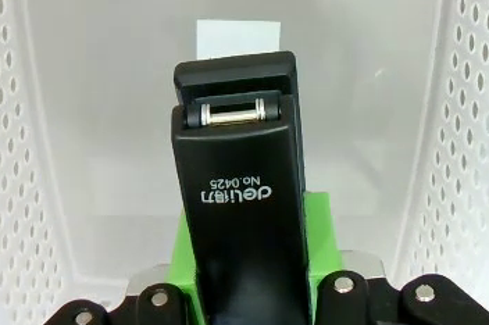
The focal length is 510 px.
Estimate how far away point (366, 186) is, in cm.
24.1
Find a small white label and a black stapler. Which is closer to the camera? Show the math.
Small white label: at (238, 36), depth ≈ 21.3 cm
Black stapler: at (241, 221), depth ≈ 11.3 cm
Comparison: 11.3 < 21.3
Closer: black stapler
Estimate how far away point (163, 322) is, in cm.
9.6
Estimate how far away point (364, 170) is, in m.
0.24
